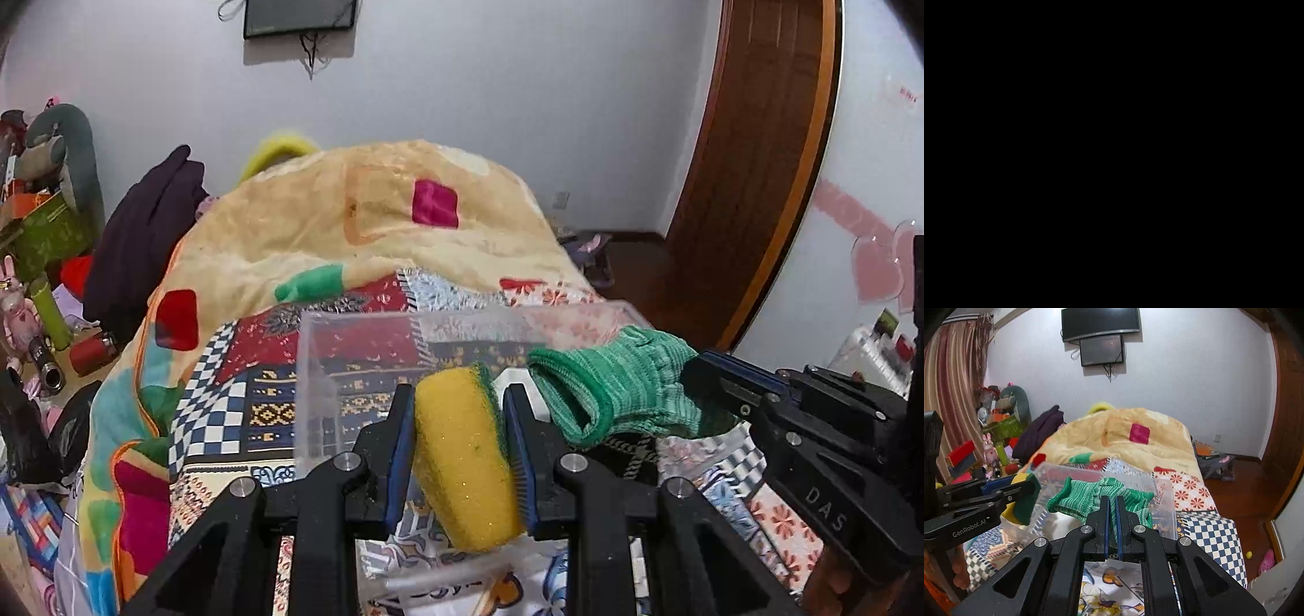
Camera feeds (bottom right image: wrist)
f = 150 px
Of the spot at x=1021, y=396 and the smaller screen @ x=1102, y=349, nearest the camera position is the smaller screen @ x=1102, y=349.
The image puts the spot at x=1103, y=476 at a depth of 26 centimetres.
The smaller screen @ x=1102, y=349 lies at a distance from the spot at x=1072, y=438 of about 95 centimetres.
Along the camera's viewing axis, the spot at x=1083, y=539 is 7 centimetres out.
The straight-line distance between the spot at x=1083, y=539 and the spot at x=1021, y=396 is 179 centimetres.
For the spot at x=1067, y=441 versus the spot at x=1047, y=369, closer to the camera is the spot at x=1067, y=441.
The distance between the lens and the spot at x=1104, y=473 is 27 centimetres.
